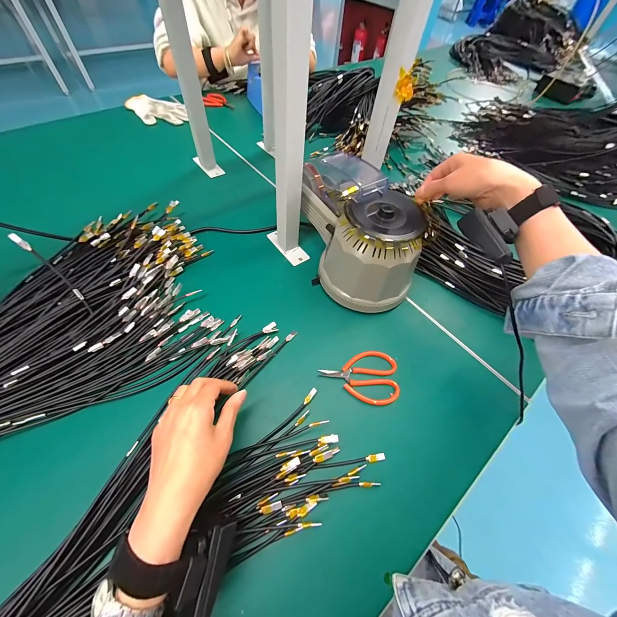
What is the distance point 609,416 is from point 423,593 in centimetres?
20.4

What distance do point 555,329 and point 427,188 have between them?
9.18 inches

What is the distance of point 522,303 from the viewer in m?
0.295

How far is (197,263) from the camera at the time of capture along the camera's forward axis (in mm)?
488

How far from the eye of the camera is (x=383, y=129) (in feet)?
1.432

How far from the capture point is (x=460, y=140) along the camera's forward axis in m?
0.862

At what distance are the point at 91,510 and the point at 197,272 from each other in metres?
0.344

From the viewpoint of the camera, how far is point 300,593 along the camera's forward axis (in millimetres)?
304

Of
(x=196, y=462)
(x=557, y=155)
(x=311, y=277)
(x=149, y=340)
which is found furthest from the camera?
(x=557, y=155)

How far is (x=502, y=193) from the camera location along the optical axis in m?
0.302

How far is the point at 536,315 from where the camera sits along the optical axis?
0.276 metres

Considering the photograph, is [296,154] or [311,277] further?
[311,277]

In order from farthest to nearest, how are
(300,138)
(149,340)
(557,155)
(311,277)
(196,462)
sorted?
1. (557,155)
2. (311,277)
3. (149,340)
4. (300,138)
5. (196,462)

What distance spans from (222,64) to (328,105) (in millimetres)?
364

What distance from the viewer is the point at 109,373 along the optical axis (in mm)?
368

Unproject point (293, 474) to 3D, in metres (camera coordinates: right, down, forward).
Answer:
(-0.017, 0.195, 0.310)

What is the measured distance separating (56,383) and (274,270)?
0.352m

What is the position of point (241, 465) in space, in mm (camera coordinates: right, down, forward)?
(-81, 189, 317)

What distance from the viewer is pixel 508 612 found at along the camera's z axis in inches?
6.27

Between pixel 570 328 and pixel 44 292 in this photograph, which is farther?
pixel 44 292

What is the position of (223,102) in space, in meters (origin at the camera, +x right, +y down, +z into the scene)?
(-0.277, -0.673, 0.860)

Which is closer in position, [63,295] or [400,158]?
[63,295]
